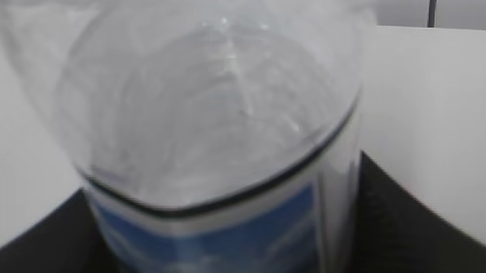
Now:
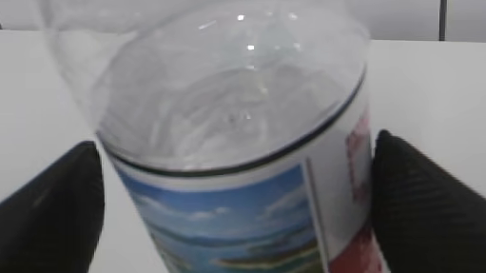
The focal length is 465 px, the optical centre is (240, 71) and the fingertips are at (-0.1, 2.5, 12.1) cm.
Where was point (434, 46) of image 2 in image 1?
[424, 33]
